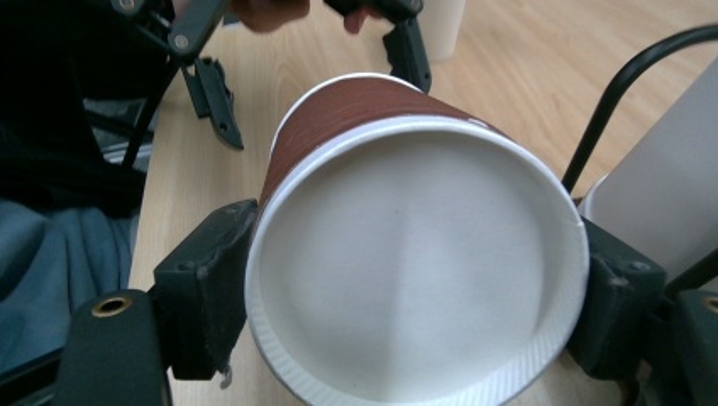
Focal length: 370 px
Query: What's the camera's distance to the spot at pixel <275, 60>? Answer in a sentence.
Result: The spot at pixel <275, 60> has a depth from the camera of 38.7 cm.
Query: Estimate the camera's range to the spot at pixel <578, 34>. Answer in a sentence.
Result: The distance between the lens and the spot at pixel <578, 34> is 36.9 cm.
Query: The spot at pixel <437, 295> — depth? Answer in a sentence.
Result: From the lens, the spot at pixel <437, 295> is about 7.3 cm away.
